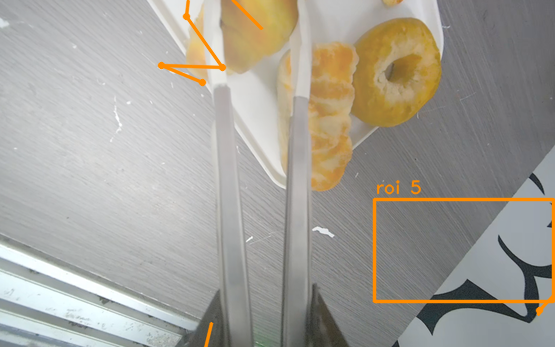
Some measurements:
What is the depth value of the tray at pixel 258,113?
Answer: 21 cm
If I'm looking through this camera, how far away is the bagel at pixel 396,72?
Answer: 24 cm
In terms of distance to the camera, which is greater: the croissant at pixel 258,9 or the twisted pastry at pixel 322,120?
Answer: The twisted pastry
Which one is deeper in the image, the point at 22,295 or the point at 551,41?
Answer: The point at 551,41
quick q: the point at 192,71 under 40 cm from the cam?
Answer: Yep
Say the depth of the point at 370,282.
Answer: 35 cm
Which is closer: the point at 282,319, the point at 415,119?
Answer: The point at 282,319
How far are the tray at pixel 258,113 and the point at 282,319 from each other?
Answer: 16 cm
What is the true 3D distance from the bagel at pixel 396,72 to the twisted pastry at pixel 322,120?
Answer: 11 cm
